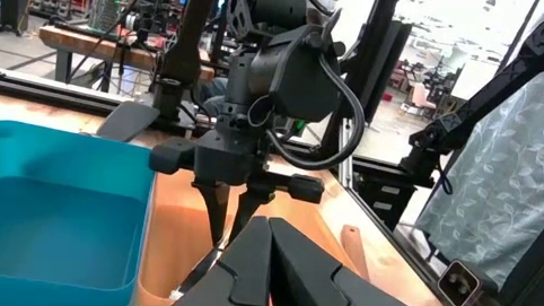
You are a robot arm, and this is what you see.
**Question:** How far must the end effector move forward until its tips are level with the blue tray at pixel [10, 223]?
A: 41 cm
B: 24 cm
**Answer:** B

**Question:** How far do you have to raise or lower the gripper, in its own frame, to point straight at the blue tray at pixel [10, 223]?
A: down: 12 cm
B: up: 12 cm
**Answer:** A

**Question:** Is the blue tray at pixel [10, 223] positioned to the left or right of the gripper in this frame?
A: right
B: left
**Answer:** B

